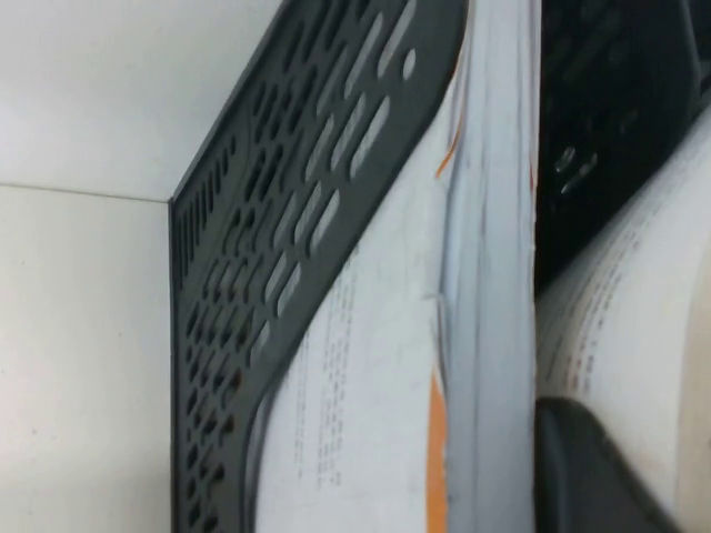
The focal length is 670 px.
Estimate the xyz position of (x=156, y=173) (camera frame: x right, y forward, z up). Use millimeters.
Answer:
(-109, 375, 57)

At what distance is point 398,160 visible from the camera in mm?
155

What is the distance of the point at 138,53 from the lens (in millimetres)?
282

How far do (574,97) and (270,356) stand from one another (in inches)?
5.07

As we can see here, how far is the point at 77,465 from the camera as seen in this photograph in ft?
1.152

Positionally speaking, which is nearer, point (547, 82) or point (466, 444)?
point (466, 444)

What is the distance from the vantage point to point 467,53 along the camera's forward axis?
135mm

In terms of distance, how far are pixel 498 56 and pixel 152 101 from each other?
21.8 cm

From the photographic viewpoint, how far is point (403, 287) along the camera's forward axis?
0.453ft

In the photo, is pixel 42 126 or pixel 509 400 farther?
pixel 42 126

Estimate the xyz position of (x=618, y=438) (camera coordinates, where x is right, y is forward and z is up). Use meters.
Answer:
(0.039, 0.099, -0.024)

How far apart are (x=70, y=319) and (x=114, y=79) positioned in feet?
0.484

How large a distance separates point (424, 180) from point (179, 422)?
9.48 inches

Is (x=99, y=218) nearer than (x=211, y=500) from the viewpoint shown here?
No

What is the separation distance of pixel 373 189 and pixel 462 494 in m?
0.081

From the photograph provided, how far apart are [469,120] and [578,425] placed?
0.208 ft

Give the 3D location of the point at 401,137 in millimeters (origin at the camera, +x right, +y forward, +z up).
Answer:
(12, 154, 32)

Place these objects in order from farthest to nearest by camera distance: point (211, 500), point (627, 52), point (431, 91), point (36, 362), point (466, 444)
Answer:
point (36, 362), point (211, 500), point (627, 52), point (431, 91), point (466, 444)

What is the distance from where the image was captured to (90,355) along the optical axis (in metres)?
0.375

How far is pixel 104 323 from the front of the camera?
385mm

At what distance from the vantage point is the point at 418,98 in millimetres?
148

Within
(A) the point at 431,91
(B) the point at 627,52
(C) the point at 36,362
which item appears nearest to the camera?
(A) the point at 431,91

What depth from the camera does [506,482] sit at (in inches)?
4.33
